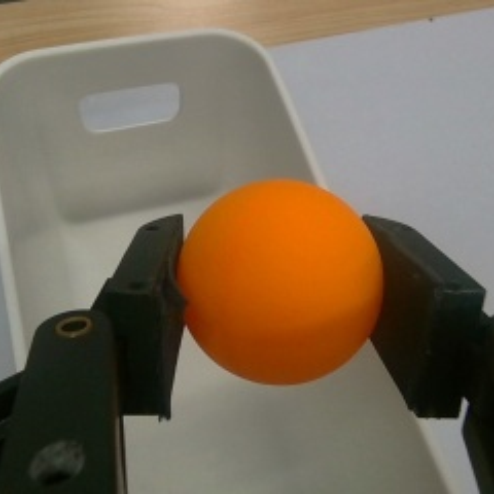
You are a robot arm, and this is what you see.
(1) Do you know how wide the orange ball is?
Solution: For the orange ball, the width is 4.0 cm.
